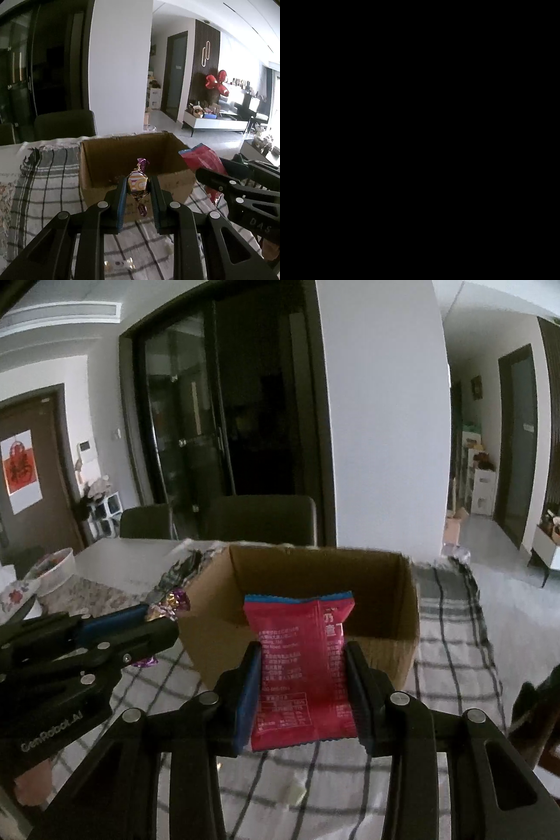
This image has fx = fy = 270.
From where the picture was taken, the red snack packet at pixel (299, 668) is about 101 millimeters away.
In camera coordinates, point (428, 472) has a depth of 1094 millimeters.
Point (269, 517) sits 752 millimeters from the camera.
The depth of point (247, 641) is 216 millimeters.
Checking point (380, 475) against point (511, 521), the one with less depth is point (380, 475).
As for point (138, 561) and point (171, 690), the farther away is point (138, 561).
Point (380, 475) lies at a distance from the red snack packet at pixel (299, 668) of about 1283 millimeters.
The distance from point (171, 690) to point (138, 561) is 556 millimeters.
